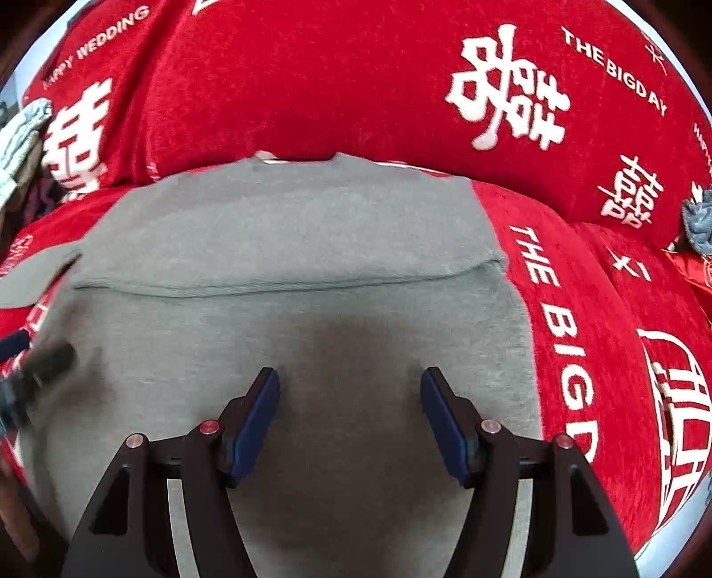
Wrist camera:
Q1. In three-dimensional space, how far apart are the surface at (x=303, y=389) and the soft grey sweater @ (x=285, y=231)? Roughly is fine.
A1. roughly 0.13 metres

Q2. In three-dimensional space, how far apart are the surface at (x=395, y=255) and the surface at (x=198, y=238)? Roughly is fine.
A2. roughly 0.16 metres

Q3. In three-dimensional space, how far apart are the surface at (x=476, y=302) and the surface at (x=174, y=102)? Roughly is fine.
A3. roughly 0.48 metres

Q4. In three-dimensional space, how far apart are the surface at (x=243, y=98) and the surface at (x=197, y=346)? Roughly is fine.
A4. roughly 0.33 metres

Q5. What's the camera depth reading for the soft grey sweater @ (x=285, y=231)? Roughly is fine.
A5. roughly 0.21 metres

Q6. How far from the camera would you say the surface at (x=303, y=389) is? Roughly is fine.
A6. roughly 0.12 metres

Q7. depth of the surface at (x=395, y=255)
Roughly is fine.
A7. roughly 0.19 metres

